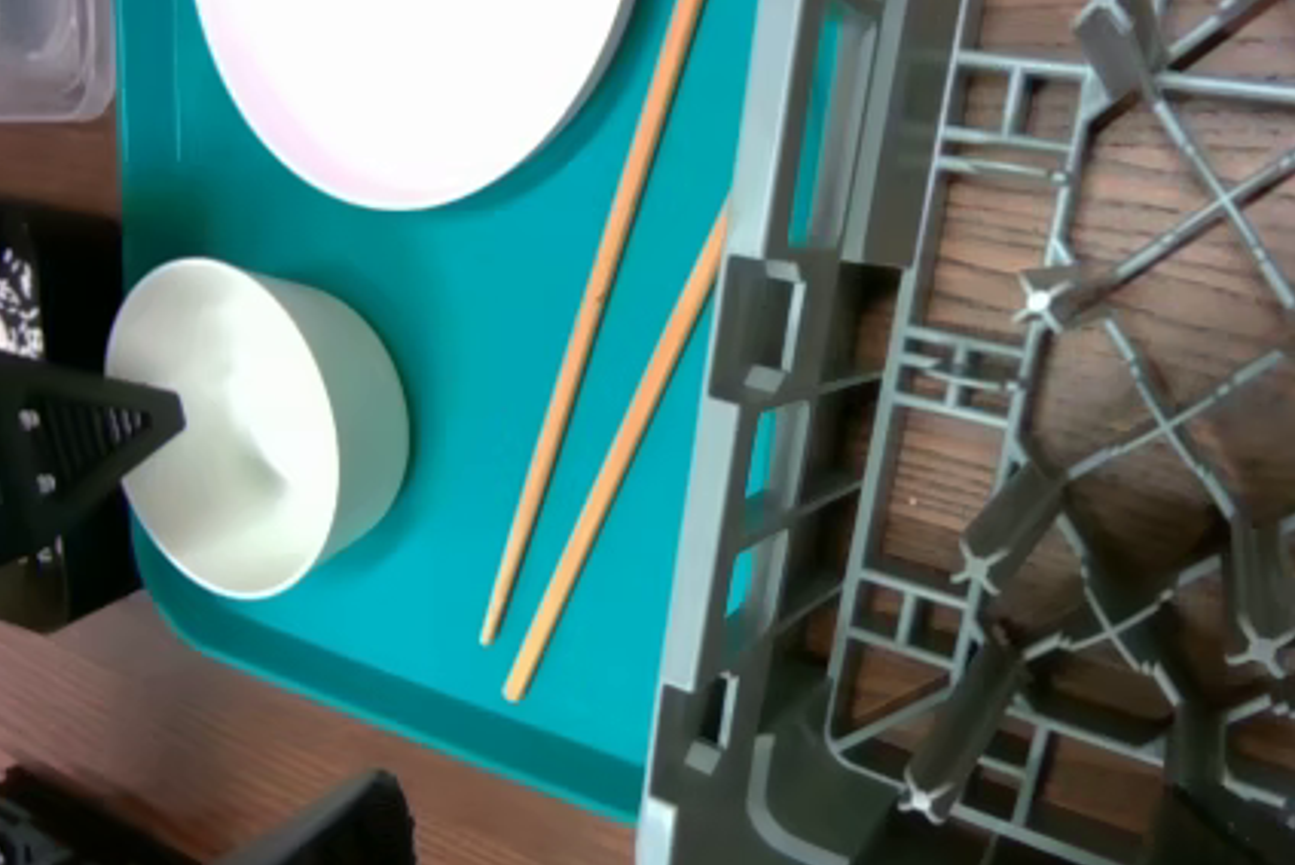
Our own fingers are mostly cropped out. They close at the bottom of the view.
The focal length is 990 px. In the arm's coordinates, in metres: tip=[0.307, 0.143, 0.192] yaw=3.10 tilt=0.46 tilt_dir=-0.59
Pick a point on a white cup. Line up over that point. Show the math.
White cup: at (270, 484)
Where the gripper would land: (1003, 537)
Gap right in the image ≈ -0.301 m
Gap up in the image ≈ -0.033 m (measured parallel to the ground, though from here the point appears above the landing spot)
Image right, in the arm's axes = (cos(yaw), sin(yaw)) = (cos(3.10), sin(3.10)) = (-0.999, 0.042)
Image up, in the arm's axes = (-sin(yaw), cos(yaw)) = (-0.042, -0.999)
Move = gap right · image right + gap up · image up = -0.301 · (-0.999, 0.042) + (-0.033) · (-0.042, -0.999) = (0.302, 0.020) m
Target = tip + move = (0.307, 0.143) + (0.302, 0.020) = (0.609, 0.163) m
Length of the move = √(0.302² + 0.020²) = 0.303 m
Lined up already (within 0.02 m)? 0.303 ≥ 0.02, so no
